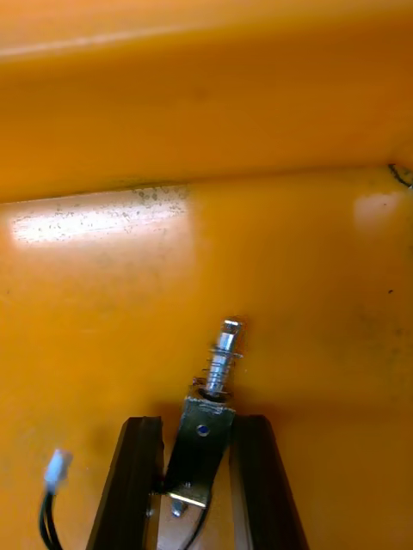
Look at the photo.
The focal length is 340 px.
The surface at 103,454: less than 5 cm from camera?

no

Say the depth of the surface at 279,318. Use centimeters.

10.3 cm

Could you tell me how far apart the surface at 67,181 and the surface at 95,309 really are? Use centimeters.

4.1 cm

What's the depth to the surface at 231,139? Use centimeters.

6.7 cm

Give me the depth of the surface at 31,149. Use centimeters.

6.4 cm

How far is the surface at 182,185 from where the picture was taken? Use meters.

0.103 m

